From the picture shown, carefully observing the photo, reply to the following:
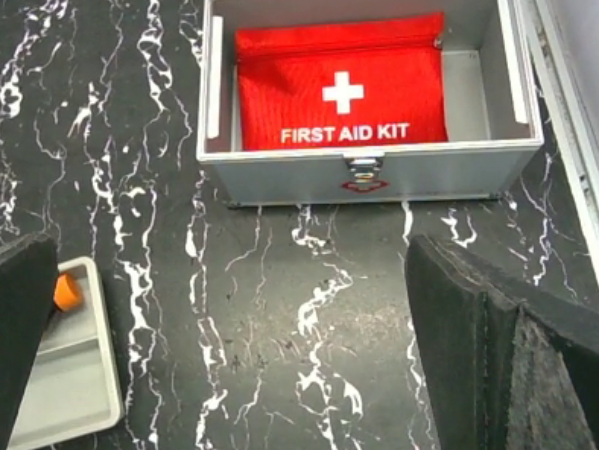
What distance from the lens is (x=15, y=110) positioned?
60.7 centimetres

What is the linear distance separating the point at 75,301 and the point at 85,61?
0.872 feet

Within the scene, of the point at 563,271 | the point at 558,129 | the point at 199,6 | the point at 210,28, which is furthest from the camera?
the point at 199,6

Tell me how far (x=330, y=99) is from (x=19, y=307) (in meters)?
0.44

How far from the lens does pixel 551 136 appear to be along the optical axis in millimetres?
561

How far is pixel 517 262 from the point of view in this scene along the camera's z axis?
528 mm

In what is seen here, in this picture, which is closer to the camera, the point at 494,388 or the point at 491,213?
the point at 494,388

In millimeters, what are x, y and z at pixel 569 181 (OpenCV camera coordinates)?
(241, -40, 548)

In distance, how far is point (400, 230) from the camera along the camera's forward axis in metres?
0.54

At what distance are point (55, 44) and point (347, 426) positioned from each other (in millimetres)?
489

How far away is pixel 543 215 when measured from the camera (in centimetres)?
53.8

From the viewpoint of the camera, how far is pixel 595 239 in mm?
533

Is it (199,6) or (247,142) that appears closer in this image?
(247,142)

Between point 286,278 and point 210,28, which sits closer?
point 210,28

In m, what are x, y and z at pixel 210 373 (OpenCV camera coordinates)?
(-0.077, 0.126, 0.518)

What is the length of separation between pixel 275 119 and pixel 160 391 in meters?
0.26

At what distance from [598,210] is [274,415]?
1.096 ft

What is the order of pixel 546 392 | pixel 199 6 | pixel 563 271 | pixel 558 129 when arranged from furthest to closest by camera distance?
1. pixel 199 6
2. pixel 558 129
3. pixel 563 271
4. pixel 546 392

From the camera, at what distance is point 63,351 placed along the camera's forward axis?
0.52 meters

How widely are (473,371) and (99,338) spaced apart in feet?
1.45

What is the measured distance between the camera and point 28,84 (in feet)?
2.02

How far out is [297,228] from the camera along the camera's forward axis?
0.55 metres

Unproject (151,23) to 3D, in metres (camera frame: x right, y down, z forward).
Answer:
(-0.161, -0.219, 0.626)
